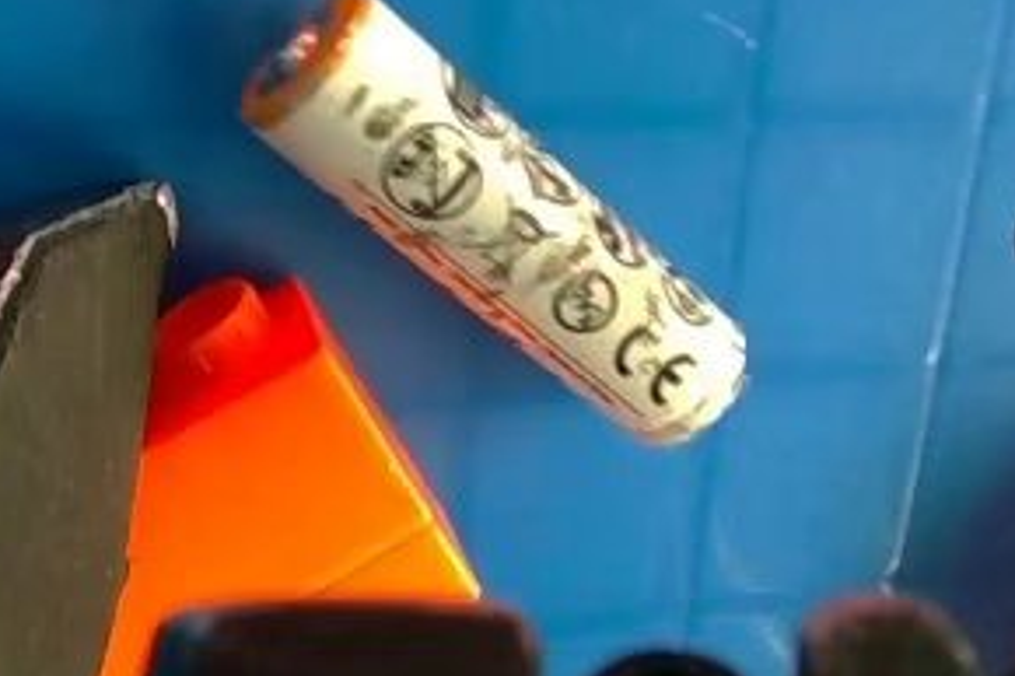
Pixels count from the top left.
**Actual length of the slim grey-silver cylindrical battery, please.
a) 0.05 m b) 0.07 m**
a

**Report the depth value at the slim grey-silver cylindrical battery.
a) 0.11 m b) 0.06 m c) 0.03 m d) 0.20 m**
a

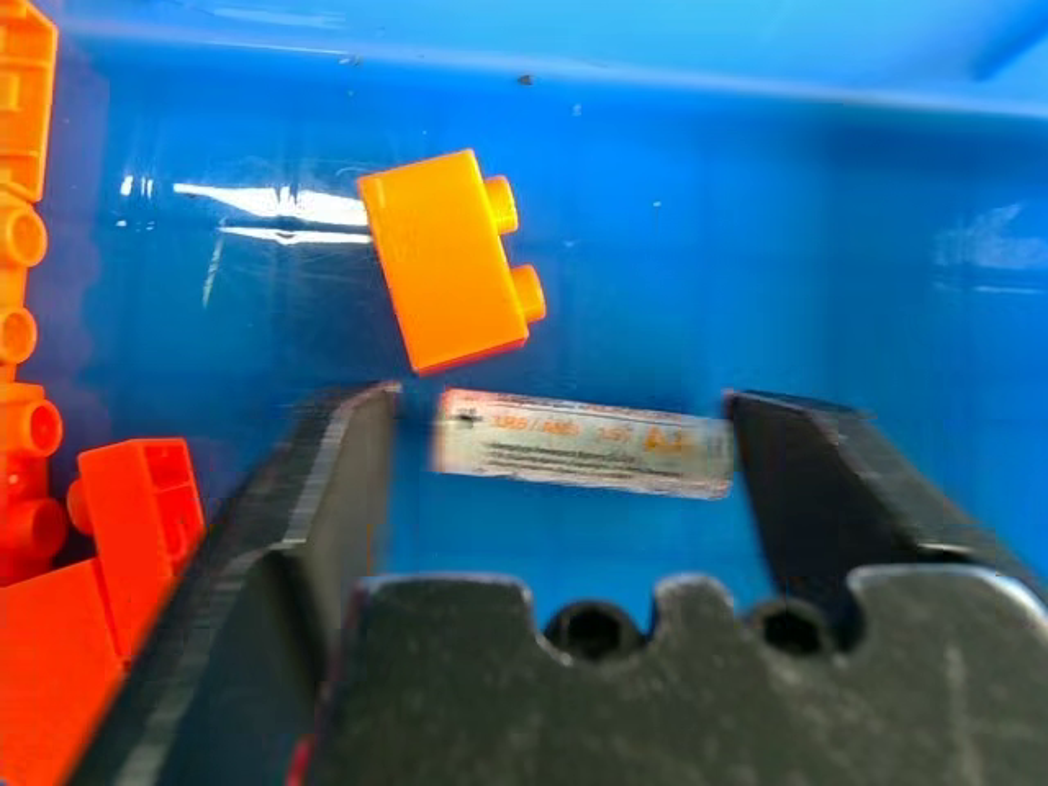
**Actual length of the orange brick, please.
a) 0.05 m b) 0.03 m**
b

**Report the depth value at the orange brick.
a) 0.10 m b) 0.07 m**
a

